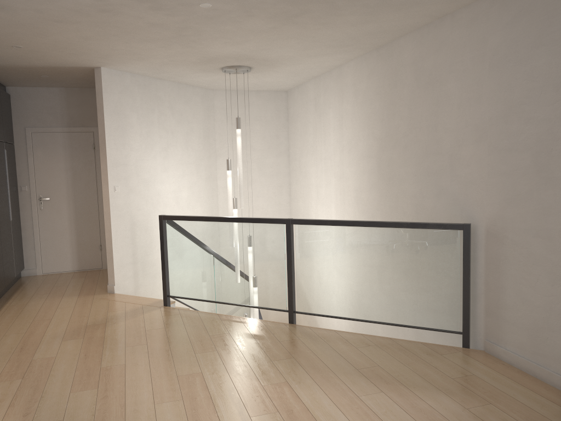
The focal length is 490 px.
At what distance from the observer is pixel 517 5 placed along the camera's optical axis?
3.32m

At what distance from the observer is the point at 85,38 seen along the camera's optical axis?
442cm

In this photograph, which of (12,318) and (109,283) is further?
(109,283)

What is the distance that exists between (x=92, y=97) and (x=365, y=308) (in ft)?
17.0

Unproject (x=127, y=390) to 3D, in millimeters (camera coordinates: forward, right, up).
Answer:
(3340, -1053, -1234)

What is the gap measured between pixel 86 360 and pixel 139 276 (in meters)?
2.45

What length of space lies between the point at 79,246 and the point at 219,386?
4716 mm

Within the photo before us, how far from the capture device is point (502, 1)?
136 inches

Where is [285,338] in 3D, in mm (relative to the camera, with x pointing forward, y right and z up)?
(4231, 45, -1114)

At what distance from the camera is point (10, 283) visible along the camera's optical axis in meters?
6.40

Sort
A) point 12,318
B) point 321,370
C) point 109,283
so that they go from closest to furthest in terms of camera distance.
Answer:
point 321,370
point 12,318
point 109,283

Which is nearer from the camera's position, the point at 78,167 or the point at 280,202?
the point at 78,167

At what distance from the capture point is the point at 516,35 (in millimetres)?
3345

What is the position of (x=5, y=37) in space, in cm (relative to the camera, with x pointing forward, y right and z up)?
(430, -244, 153)

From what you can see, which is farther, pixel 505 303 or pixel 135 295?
pixel 135 295

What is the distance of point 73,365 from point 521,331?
3367 millimetres

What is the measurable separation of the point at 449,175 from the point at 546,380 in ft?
5.61

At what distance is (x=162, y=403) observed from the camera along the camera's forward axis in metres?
3.13

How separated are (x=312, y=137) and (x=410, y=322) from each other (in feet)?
11.9

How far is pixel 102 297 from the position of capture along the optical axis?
226 inches

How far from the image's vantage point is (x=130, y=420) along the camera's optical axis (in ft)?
9.62

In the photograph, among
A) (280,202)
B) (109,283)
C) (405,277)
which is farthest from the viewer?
(280,202)

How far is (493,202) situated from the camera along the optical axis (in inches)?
144
